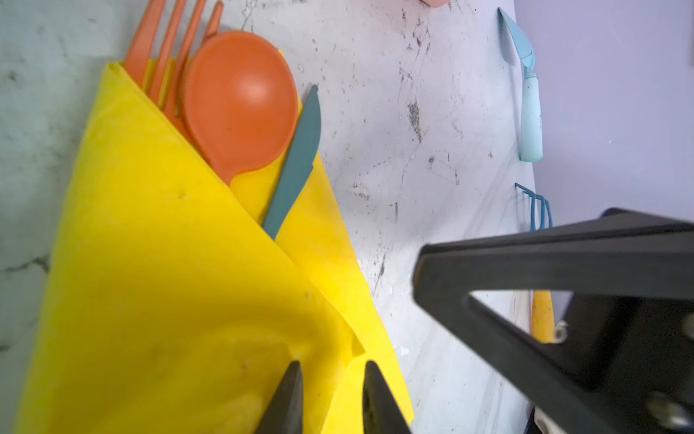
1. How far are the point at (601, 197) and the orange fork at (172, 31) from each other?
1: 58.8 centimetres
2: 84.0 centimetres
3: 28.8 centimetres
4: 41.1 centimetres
1
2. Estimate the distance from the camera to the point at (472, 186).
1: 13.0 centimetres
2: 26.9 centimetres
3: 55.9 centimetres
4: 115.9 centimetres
2
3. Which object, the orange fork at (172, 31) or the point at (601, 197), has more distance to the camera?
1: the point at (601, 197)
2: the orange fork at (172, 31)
1
